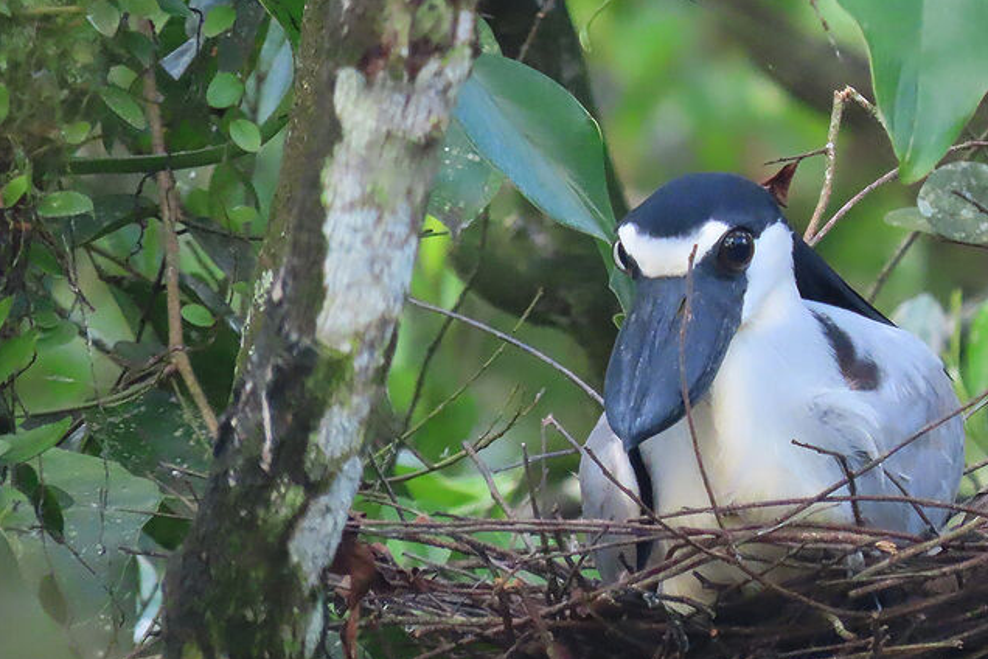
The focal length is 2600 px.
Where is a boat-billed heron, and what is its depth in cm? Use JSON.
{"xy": [758, 392], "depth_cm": 128.9}
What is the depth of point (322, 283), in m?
0.984
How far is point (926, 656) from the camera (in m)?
1.192
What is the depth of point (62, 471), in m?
1.301
